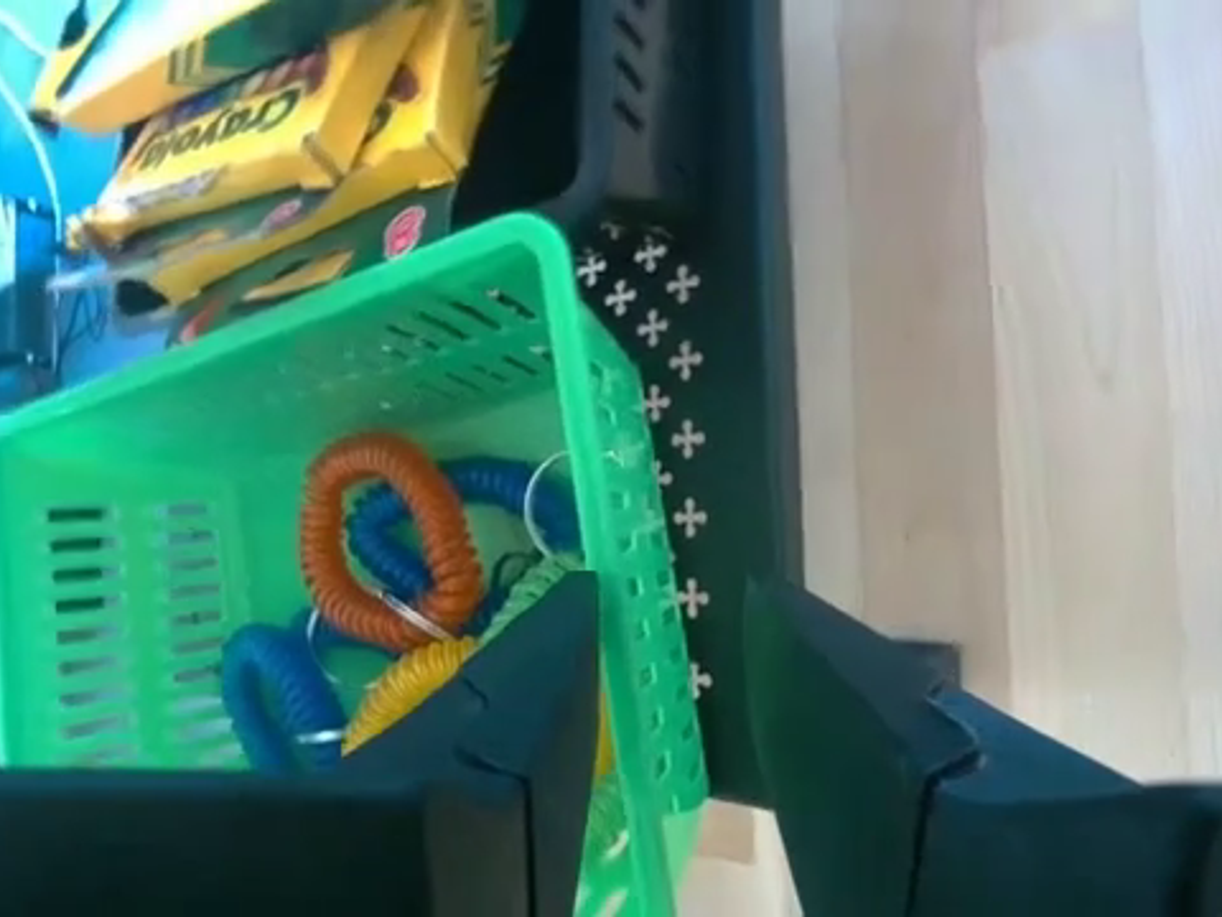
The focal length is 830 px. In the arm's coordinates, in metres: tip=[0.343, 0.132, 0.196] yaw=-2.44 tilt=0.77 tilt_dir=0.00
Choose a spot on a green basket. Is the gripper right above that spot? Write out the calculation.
Green basket: at (390, 347)
Spot straight below the gripper: (994, 579)
Error right in the image ≈ -0.054 m
Error up in the image ≈ 0.044 m
Image right, in the arm's axes = (cos(yaw), sin(yaw)) = (cos(-2.44), sin(-2.44)) = (-0.764, -0.645)
Image up, in the arm's axes = (-sin(yaw), cos(yaw)) = (0.645, -0.764)
Move = error right · image right + error up · image up = -0.054 · (-0.764, -0.645) + 0.044 · (0.645, -0.764) = (0.070, 0.001) m
Goal = tip + move = (0.343, 0.132) + (0.070, 0.001) = (0.413, 0.133) m
Length of the move = √(0.070² + 0.001²) = 0.070 m
Lined up (within 0.02 m)? 0.070 ≥ 0.02, so no
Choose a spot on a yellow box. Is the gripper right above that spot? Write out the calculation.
Yellow box: at (260, 138)
Spot straight below the gripper: (994, 579)
Error right in the image ≈ -0.064 m
Error up in the image ≈ 0.078 m
Image right, in the arm's axes = (cos(yaw), sin(yaw)) = (cos(-2.44), sin(-2.44)) = (-0.764, -0.645)
Image up, in the arm's axes = (-sin(yaw), cos(yaw)) = (0.645, -0.764)
Move = error right · image right + error up · image up = -0.064 · (-0.764, -0.645) + 0.078 · (0.645, -0.764) = (0.099, -0.018) m
Goal = tip + move = (0.343, 0.132) + (0.099, -0.018) = (0.442, 0.114) m
Length of the move = √(0.099² + (-0.018)²) = 0.101 m
Lined up (within 0.02 m)? 0.101 ≥ 0.02, so no
